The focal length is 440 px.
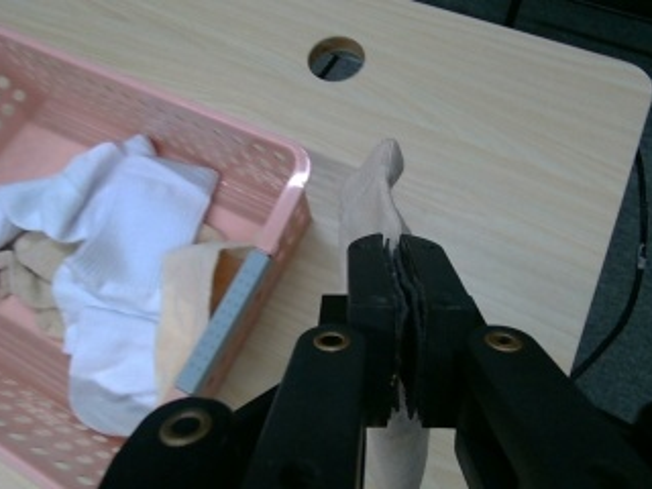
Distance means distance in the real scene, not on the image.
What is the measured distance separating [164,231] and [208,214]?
0.036 metres

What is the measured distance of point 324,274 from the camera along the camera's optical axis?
316 millimetres

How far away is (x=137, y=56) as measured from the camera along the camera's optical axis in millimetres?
408

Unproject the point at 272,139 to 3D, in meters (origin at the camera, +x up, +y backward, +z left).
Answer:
(0.061, -0.260, 0.031)

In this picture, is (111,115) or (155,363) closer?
(155,363)

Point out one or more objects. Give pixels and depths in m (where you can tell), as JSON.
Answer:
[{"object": "beige sock", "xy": [373, 200]}, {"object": "pink basket", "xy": [290, 200], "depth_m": 0.245}]

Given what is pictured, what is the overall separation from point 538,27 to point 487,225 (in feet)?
3.581

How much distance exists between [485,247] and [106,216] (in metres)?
0.268

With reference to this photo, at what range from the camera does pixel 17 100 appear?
37.7 cm

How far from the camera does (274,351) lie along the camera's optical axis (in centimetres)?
30.2

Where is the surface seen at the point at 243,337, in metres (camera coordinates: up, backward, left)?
(-0.062, -0.300, 0.055)

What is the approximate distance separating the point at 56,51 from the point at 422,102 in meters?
0.264

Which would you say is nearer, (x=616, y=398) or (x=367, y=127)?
(x=367, y=127)

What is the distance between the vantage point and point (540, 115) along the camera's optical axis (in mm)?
337

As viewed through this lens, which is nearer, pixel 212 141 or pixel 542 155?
pixel 212 141

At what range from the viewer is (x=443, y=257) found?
97 mm

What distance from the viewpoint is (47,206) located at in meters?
0.310

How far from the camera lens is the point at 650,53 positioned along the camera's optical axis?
1.068 m
